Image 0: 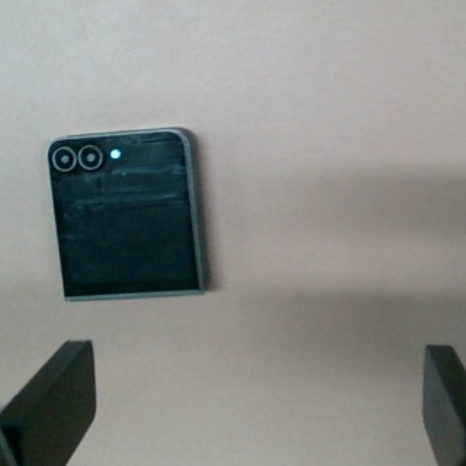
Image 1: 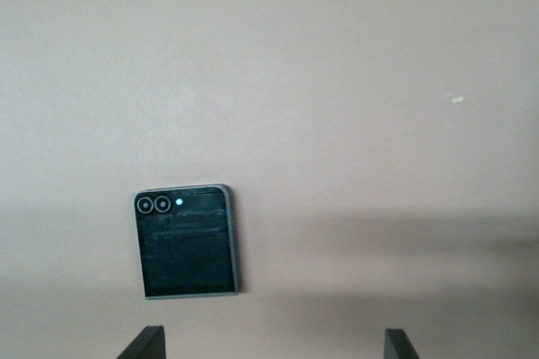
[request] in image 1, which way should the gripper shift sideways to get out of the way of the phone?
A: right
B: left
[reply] A
